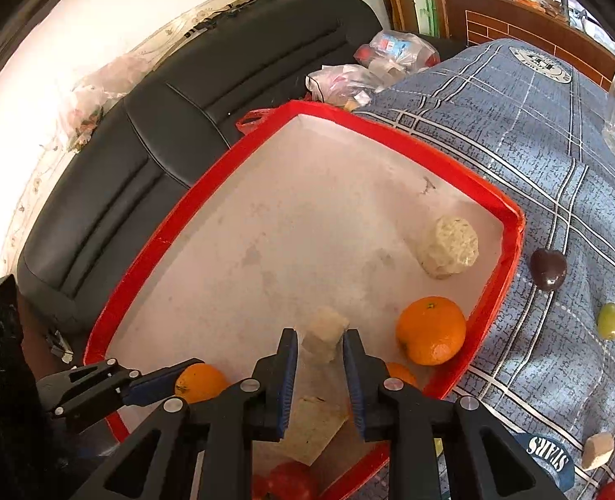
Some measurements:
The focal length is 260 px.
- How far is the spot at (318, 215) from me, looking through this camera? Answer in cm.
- It's roughly 17.3cm from the lens.
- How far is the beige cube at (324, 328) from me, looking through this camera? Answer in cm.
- It's roughly 12.0cm from the lens.
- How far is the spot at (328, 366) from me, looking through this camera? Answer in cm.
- It's roughly 13.2cm from the lens.
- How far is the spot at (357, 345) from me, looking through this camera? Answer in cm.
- It's roughly 10.0cm from the lens.
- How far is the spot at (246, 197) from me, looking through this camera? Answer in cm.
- It's roughly 19.4cm from the lens.
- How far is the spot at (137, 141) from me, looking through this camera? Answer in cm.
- It's roughly 59.4cm from the lens.
